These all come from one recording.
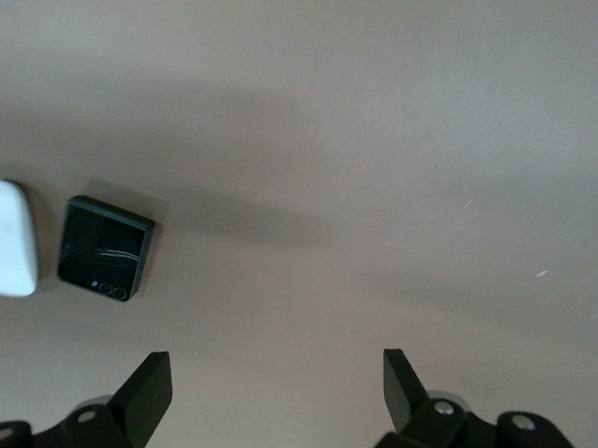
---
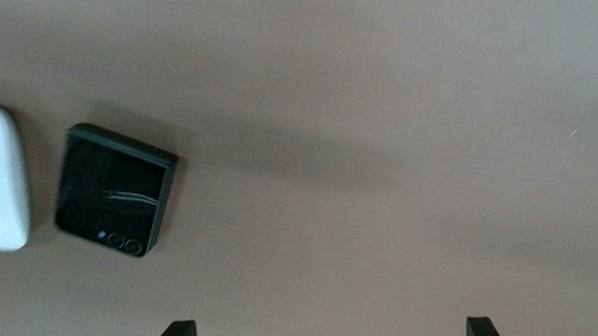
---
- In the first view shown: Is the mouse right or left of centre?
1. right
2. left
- 2.
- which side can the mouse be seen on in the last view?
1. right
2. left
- 2.
